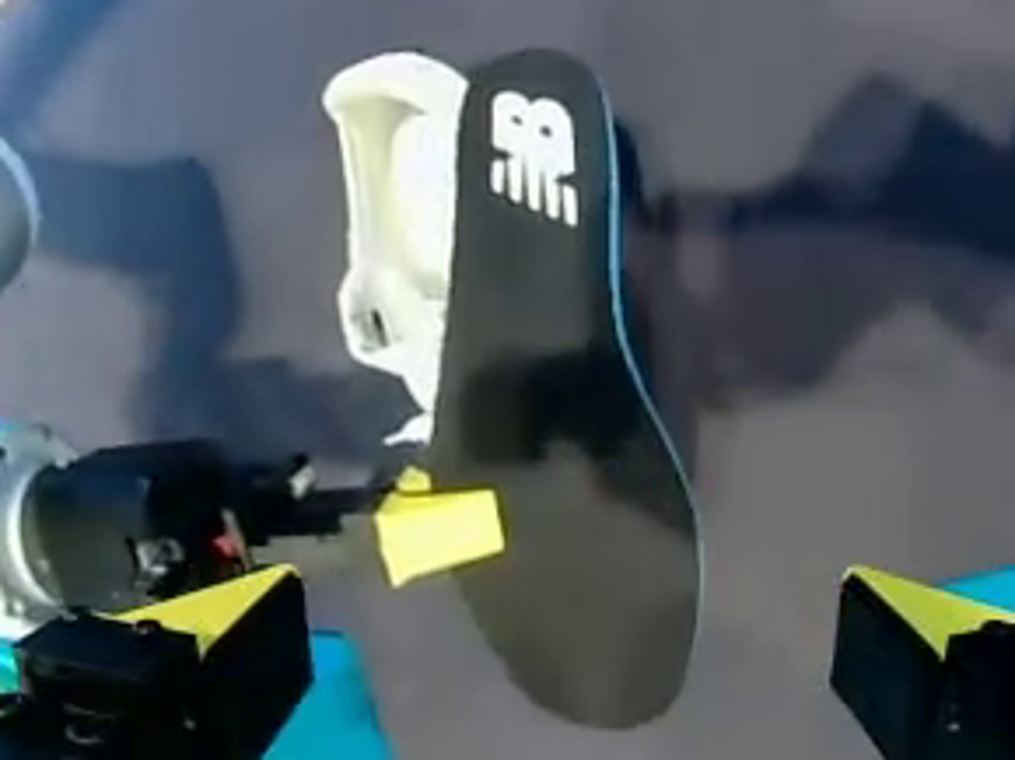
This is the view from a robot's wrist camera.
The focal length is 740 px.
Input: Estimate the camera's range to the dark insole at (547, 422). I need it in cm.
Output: 24.2 cm
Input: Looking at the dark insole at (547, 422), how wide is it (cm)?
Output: 7.0 cm
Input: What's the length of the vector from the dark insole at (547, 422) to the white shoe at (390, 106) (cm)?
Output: 20.3 cm
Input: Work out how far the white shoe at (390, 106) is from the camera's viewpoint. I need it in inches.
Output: 14.3 in
